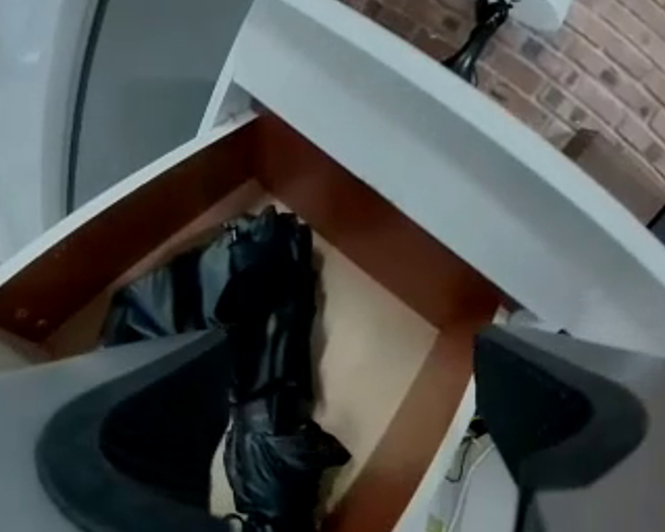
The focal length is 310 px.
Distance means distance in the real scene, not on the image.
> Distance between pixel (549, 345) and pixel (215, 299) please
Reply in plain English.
They're about 19.4 centimetres apart.
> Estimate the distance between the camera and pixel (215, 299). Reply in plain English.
It's about 21.3 centimetres away.
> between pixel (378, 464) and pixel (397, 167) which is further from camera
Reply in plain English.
I think pixel (378, 464).
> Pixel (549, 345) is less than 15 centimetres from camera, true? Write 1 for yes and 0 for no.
1
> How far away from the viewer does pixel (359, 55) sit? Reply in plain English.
Roughly 16.3 centimetres from the viewpoint.
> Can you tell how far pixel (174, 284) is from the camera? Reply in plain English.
Looks like 21.3 centimetres.
